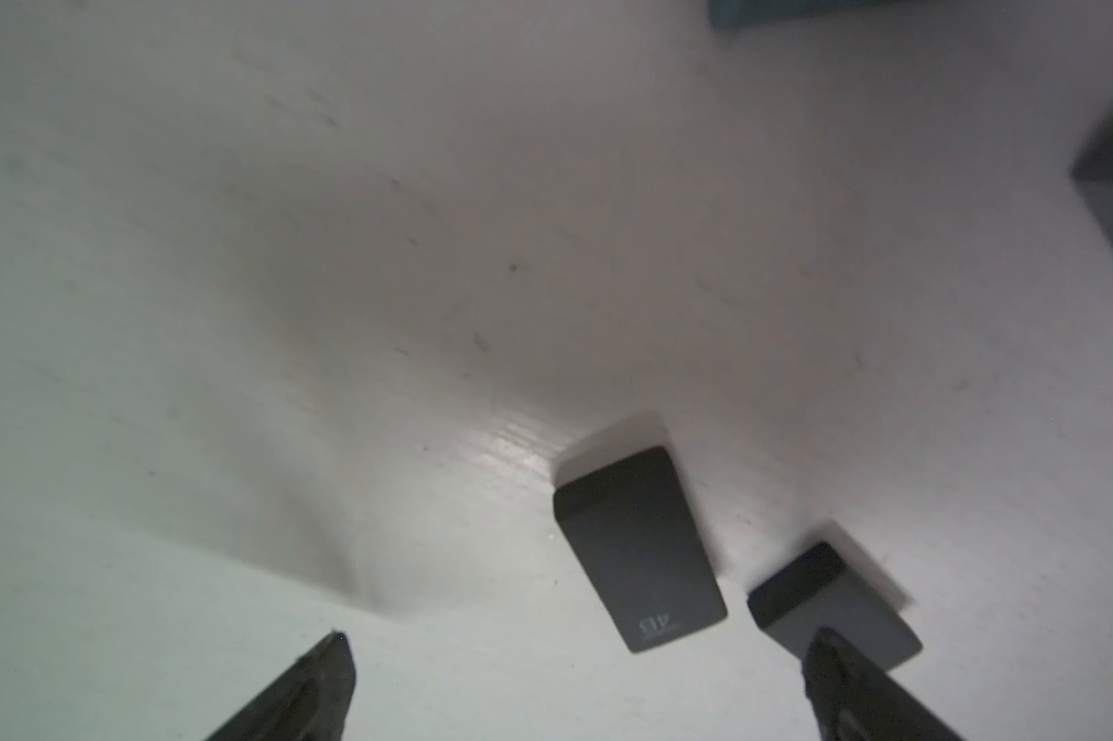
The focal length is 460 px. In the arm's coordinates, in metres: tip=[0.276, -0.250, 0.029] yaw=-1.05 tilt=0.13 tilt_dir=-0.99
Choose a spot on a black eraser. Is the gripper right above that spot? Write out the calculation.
Black eraser: at (622, 513)
Going straight down, the gripper lands at: (573, 587)
Gap right in the image ≈ 0.009 m
Gap up in the image ≈ 0.028 m
Image right, in the arm's axes = (cos(yaw), sin(yaw)) = (cos(-1.05), sin(-1.05)) = (0.498, -0.867)
Image up, in the arm's axes = (-sin(yaw), cos(yaw)) = (0.867, 0.498)
Move = gap right · image right + gap up · image up = 0.009 · (0.498, -0.867) + 0.028 · (0.867, 0.498) = (0.029, 0.006) m
Target = tip + move = (0.276, -0.250) + (0.029, 0.006) = (0.305, -0.244) m
Length of the move = √(0.029² + 0.006²) = 0.030 m
Lined up (within 0.02 m)? 0.030 ≥ 0.02, so no
